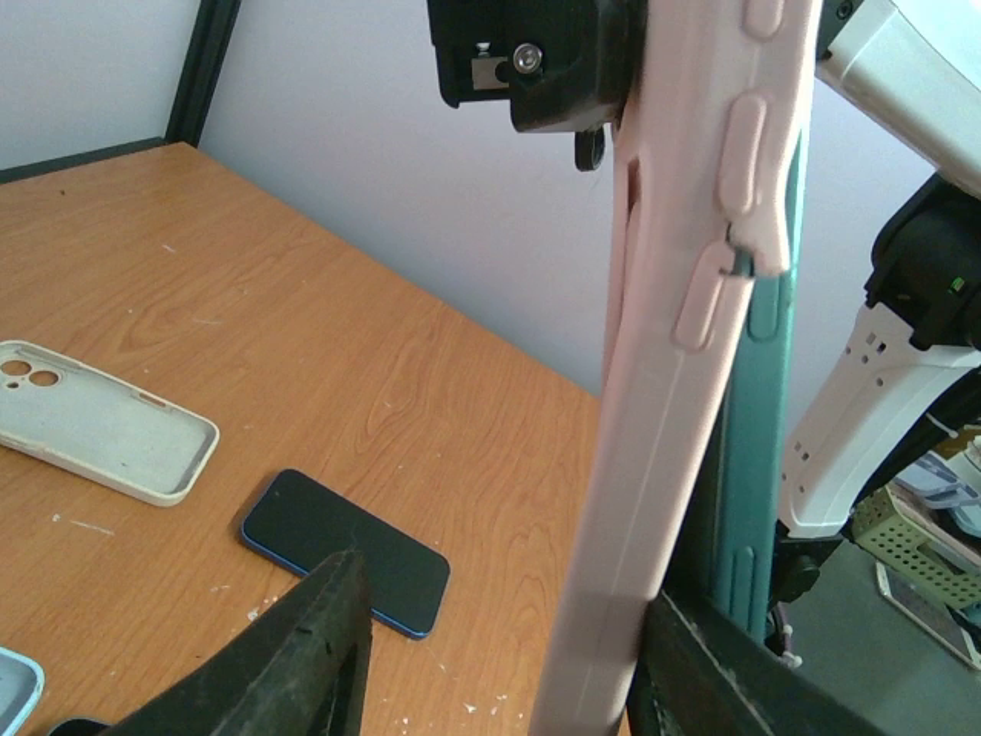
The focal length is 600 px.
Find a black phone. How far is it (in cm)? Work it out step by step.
Location: (301, 522)
Edges: (260, 501), (440, 603)
Size in pixels = sqrt((440 - 260)**2 + (603 - 501)**2) = 207 px
Physical size ~ 14.4 cm
Distance from the camera = focal length * physical size / size in pixels = 600 * 14.4 / 207 = 41.7 cm
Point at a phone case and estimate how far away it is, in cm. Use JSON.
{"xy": [69, 414], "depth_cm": 38.4}
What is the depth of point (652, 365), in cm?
6.8
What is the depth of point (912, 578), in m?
0.877
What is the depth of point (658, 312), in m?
0.067
